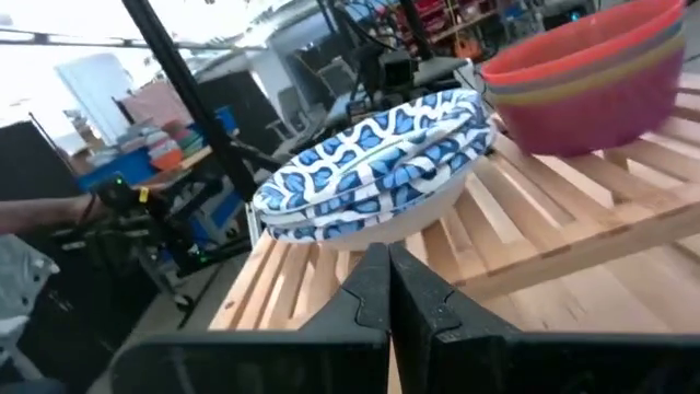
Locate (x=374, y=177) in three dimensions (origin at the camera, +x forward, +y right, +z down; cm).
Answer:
(21.5, 1.2, -1.3)

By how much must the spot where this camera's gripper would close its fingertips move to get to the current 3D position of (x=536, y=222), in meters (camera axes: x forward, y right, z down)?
(0.101, 0.097, -0.004)

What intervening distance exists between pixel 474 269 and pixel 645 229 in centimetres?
8.7

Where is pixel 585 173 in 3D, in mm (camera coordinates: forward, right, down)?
(234, 152, -17)

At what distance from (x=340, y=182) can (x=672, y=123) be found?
22.7cm

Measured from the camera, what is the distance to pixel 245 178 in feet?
2.436

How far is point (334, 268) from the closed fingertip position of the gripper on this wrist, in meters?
0.182

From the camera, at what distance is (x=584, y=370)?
35 millimetres

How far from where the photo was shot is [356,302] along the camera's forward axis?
6.9 cm

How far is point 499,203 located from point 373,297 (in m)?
0.199

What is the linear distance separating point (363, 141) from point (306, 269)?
5.24 inches

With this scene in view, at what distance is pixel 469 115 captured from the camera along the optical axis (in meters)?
0.234

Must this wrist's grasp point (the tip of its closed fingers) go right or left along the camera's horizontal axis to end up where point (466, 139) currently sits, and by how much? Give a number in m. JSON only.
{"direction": "right", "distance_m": 0.060}

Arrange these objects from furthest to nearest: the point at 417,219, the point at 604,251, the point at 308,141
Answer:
1. the point at 308,141
2. the point at 417,219
3. the point at 604,251

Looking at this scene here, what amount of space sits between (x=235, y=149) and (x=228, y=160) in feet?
0.088

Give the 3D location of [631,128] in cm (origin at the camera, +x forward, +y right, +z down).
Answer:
(23.2, 18.2, -4.6)

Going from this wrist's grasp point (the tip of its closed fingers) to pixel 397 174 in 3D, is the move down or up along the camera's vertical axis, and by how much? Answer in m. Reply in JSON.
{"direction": "up", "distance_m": 0.033}

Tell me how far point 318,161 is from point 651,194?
0.250 meters

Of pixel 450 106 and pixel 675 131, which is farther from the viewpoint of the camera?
pixel 450 106

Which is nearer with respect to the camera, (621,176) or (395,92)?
(621,176)

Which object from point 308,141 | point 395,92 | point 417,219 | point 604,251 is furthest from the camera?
point 308,141

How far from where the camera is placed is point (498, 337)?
3.8 centimetres

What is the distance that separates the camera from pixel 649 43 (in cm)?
20.7

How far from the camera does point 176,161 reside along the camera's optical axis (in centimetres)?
222.9

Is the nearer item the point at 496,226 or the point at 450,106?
the point at 496,226

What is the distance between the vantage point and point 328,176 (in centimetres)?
33.8

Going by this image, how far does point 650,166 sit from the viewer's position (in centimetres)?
21.1
